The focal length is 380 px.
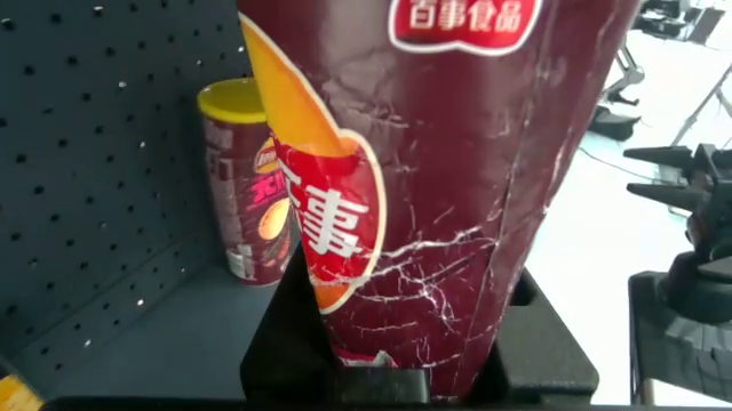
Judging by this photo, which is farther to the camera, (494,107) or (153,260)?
(153,260)

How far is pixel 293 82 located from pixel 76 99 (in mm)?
296

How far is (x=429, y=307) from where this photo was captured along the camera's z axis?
64mm

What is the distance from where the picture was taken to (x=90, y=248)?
310 millimetres

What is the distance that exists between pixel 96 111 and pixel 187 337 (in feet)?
0.697

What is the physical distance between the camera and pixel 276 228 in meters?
0.383

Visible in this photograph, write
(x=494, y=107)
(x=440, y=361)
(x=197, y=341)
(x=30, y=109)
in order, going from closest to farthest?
(x=494, y=107)
(x=440, y=361)
(x=30, y=109)
(x=197, y=341)

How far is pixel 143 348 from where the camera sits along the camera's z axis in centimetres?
34.7

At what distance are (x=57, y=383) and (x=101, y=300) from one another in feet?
0.236

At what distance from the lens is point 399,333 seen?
68mm

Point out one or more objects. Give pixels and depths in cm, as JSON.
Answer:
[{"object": "held can", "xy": [459, 171], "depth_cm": 5.1}, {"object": "back can", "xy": [247, 182], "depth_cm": 33.5}]

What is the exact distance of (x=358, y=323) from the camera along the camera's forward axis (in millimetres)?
68

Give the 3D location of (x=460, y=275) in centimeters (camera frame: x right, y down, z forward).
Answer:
(1.5, 1.1, 6.1)

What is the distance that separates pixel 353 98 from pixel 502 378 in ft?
0.184

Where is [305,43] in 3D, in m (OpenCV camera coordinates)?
(-0.007, -0.019, 0.045)

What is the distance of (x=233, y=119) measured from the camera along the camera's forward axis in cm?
29.5

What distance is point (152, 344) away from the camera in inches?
13.85

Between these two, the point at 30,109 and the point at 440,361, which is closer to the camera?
the point at 440,361
